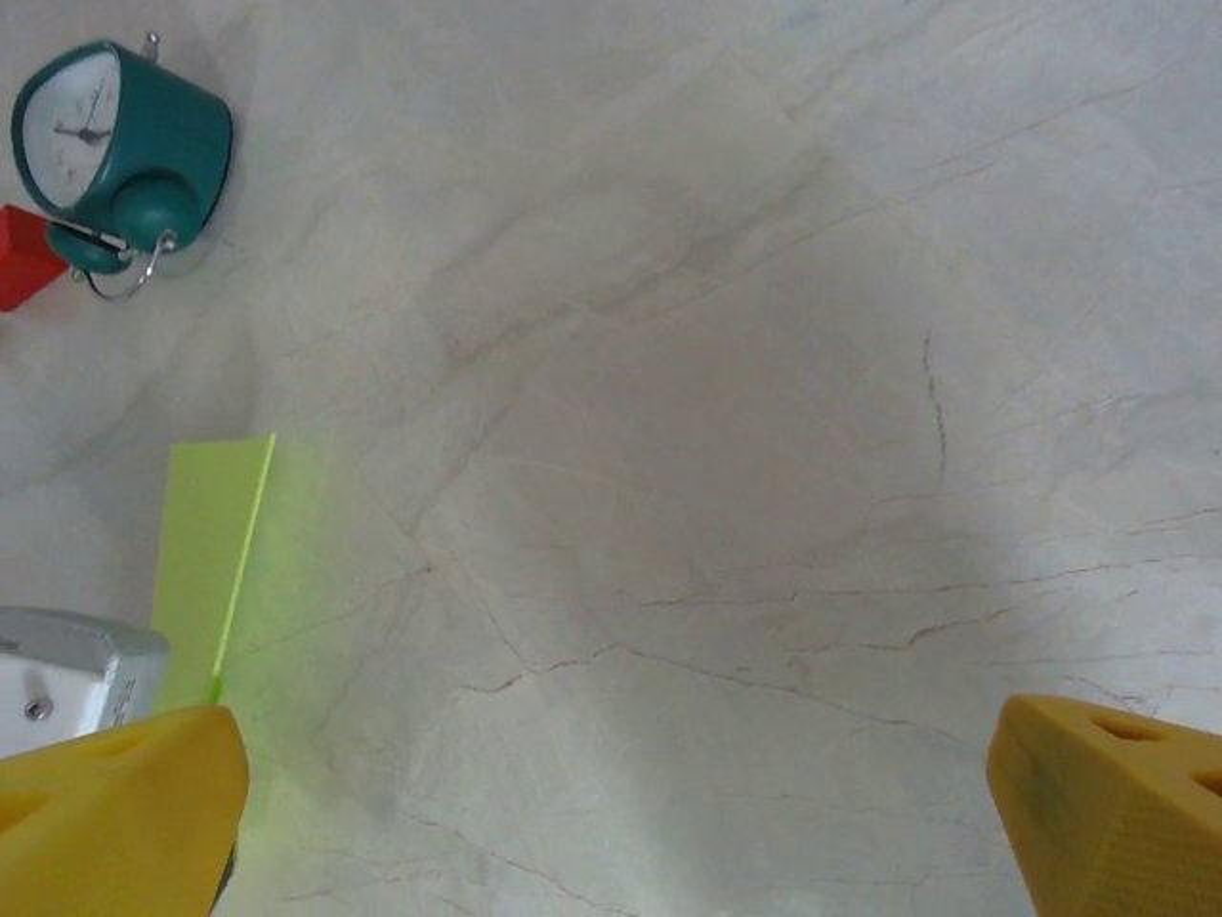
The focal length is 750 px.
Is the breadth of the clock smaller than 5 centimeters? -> No
